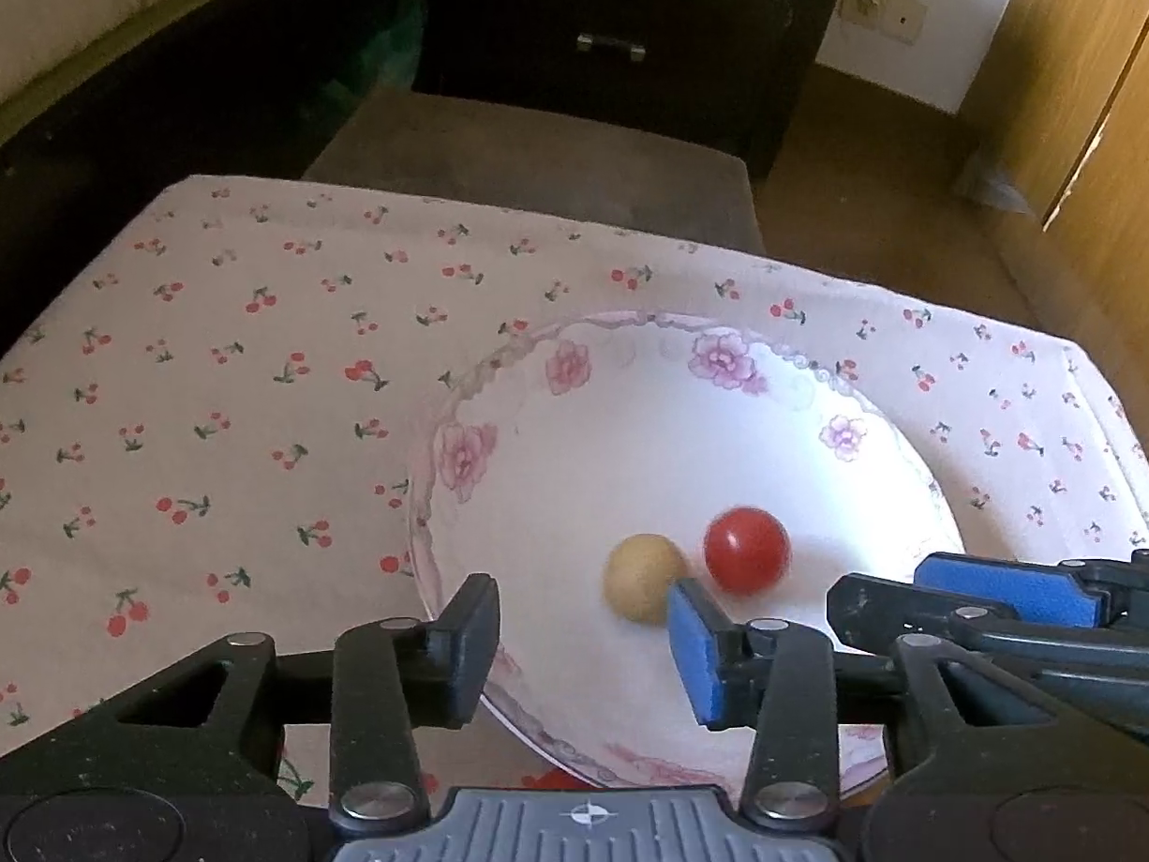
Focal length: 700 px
Estimate how far from the lens the tomato @ (745, 551) is.
0.212 m
How wide is the tomato @ (745, 551) from the gripper's point of view?
0.029 m
What's the camera's distance to the tan fruit @ (638, 578)?
0.204 m
